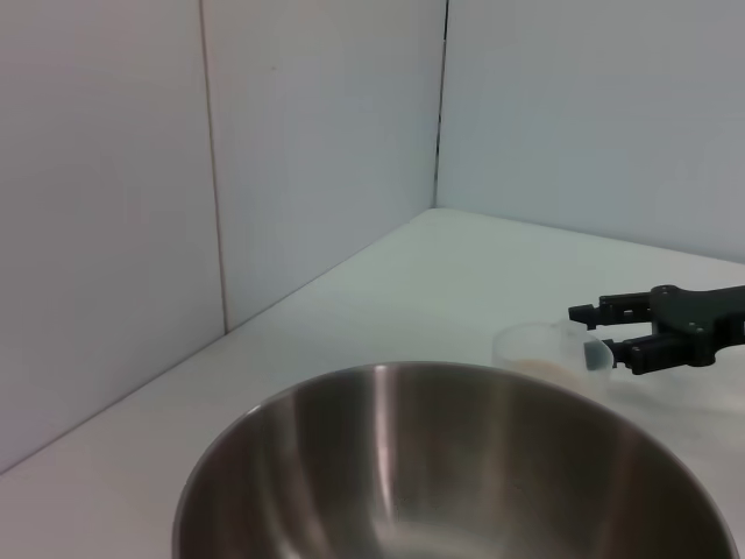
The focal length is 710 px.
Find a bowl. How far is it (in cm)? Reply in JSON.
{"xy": [441, 466], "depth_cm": 39.9}
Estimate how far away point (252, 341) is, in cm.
58.6
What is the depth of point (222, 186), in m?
0.550
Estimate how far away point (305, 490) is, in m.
0.372
